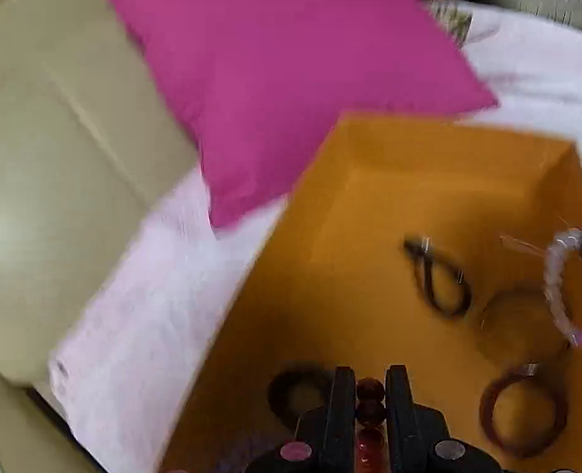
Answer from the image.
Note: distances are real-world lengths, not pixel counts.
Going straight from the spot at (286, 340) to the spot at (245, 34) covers 26.5 cm.
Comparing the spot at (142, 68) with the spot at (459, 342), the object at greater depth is the spot at (142, 68).
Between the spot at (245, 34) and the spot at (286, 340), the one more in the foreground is the spot at (286, 340).
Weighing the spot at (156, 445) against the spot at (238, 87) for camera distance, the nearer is the spot at (156, 445).
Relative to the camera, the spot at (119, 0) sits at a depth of 33.1 cm.
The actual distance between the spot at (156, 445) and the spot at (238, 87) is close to 29.2 cm.
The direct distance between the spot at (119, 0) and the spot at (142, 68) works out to 9.1 cm.
